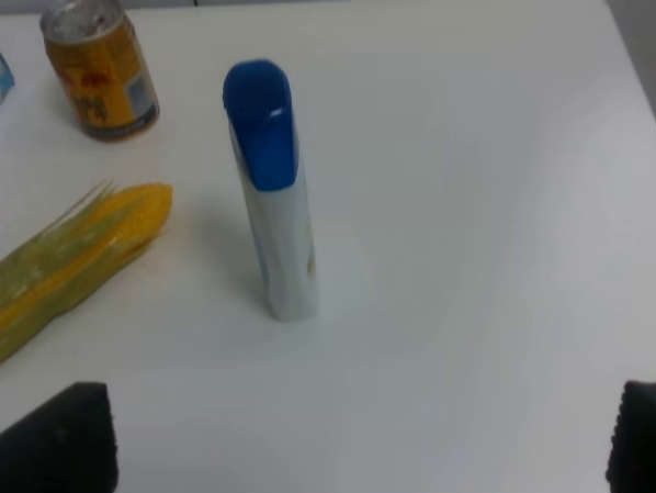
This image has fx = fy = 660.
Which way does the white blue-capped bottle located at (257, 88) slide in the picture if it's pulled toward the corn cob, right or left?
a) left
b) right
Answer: a
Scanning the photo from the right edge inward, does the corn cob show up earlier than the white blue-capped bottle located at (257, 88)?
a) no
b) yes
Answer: a
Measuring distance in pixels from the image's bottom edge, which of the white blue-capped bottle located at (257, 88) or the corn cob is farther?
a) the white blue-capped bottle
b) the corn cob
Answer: a
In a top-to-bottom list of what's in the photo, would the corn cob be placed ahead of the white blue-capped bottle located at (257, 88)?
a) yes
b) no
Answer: b
